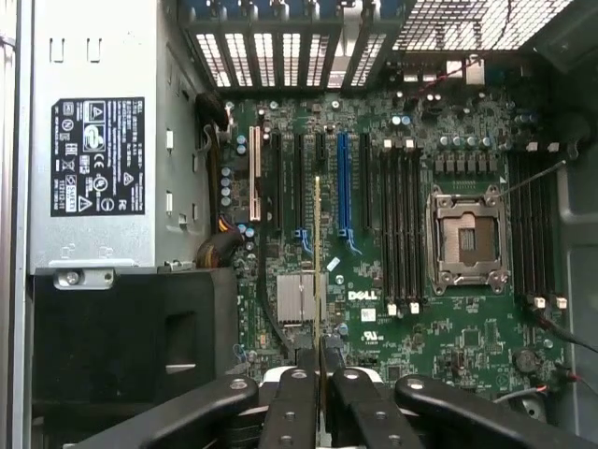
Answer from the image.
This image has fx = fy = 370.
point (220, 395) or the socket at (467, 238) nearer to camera point (220, 395)
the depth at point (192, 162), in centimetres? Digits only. 28.3
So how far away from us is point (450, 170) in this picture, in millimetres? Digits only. 344
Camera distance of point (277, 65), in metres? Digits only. 0.301
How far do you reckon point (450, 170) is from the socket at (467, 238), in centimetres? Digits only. 6.6
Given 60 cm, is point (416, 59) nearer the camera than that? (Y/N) Y.
